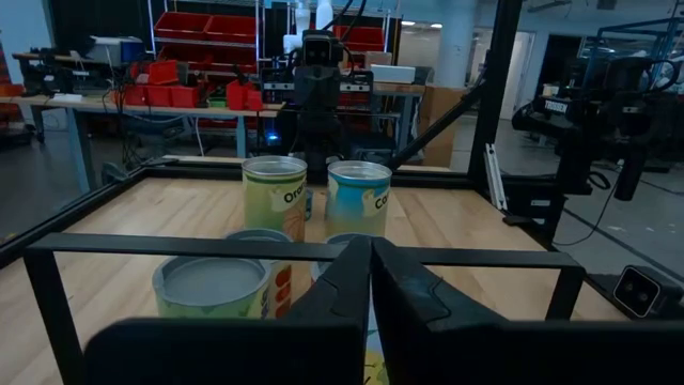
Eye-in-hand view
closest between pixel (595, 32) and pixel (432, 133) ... Pixel (432, 133)
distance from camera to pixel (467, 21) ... 4326 mm
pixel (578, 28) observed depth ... 4406 mm
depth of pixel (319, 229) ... 454 mm
